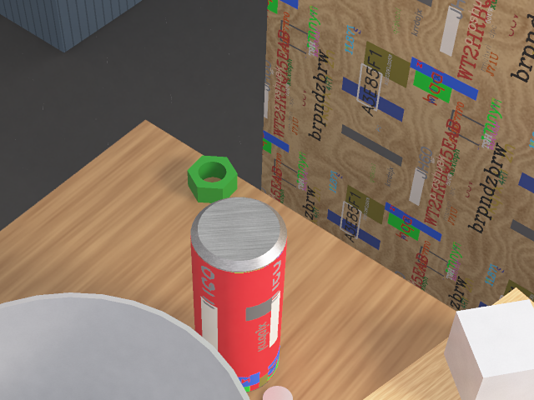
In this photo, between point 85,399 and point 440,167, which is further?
point 440,167

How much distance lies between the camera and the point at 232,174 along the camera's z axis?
0.723 meters

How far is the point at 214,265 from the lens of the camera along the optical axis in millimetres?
524

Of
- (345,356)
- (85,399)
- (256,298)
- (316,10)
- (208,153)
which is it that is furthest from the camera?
(208,153)

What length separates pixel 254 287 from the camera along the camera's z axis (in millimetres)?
536

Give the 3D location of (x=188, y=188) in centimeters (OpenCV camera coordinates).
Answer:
(-5.8, -0.8, 73.5)

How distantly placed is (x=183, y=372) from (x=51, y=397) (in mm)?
97

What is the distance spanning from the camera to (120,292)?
67.1 cm

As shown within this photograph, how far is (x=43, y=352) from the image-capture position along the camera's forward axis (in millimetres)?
558

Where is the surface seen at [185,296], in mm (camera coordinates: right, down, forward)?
(-55, 66, 670)

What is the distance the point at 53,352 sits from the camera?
560 mm

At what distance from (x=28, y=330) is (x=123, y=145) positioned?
251mm

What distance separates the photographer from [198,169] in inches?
28.55

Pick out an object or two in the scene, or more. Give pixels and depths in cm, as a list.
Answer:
- nut (212, 170): 73.8 cm

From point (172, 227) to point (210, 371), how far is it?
0.679 feet

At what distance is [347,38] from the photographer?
2.725ft

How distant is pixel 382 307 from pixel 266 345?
11.4 centimetres

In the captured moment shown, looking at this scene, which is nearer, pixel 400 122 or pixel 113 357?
pixel 113 357
